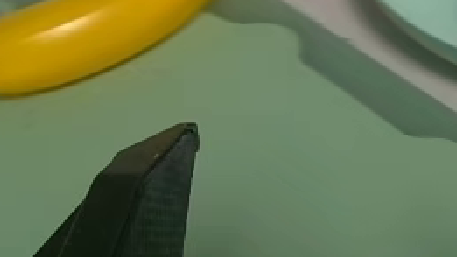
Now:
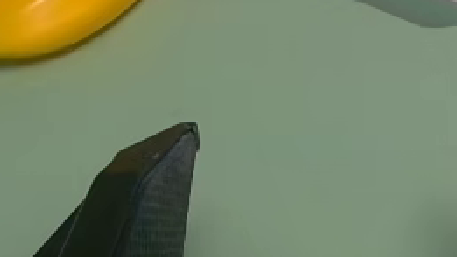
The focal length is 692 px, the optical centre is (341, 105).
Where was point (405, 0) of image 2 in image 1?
[396, 99]
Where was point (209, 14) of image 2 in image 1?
[203, 90]
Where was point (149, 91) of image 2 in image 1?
hidden
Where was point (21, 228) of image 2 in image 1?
out of view
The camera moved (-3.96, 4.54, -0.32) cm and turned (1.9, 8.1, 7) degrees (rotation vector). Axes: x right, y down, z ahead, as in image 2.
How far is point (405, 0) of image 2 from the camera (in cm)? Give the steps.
Same point in image 1: (396, 99)
Lens distortion: small
With the camera's turn undone = (396, 99) rotated by (-1.9, -8.1, -7) degrees = (298, 121)
Parallax in y = 121 − 0 = 121 px
Pixels from centre = 121 − 105 = 16 px
Depth = (focal length × move down − pixels from centre × move ahead) / parallax = (692 × 4.54 − 16 × (-0.32)) / 121 = (3141.68 − (-5.12)) / 121 = 3146.8 / 121 = 26.0 cm
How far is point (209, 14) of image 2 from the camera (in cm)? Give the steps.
Same point in image 1: (203, 90)
Lens distortion: small
With the camera's turn undone = (203, 90) rotated by (-1.9, -8.1, -7) degrees = (98, 137)
Parallax in y = 137 − 14 = 123 px
Pixels from centre = 137 − 105 = 32 px
Depth = (focal length × move down − pixels from centre × move ahead) / parallax = (692 × 4.54 − 32 × (-0.32)) / 123 = (3141.68 − (-10.24)) / 123 = 3151.92 / 123 = 25.6 cm
